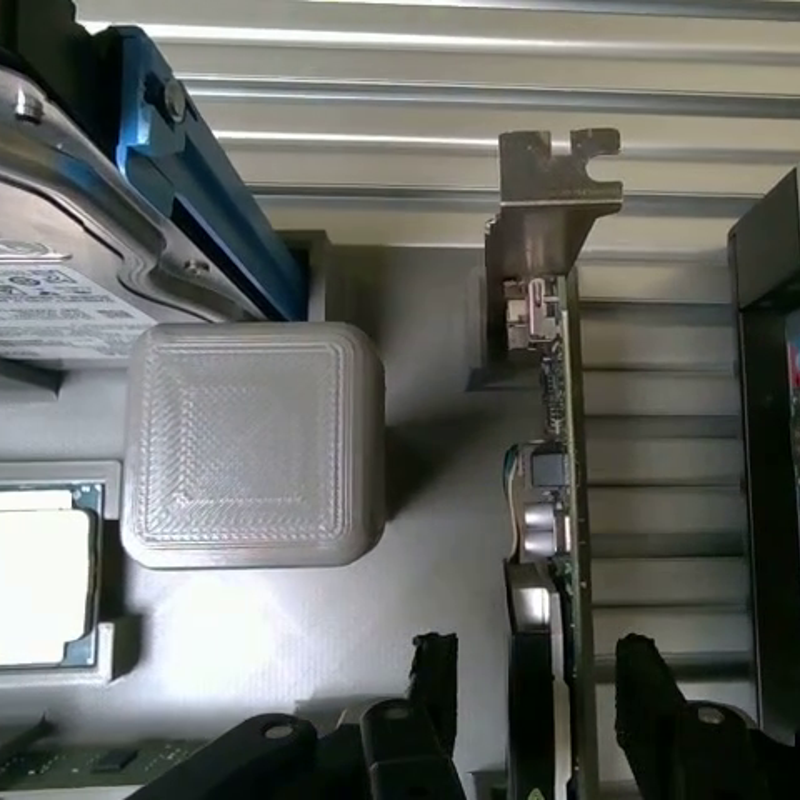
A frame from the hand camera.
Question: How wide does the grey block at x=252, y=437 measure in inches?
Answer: 1.1 inches

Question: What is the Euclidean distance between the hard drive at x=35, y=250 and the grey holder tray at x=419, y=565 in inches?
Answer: 5.4 inches

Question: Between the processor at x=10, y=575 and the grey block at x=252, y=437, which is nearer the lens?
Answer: the grey block

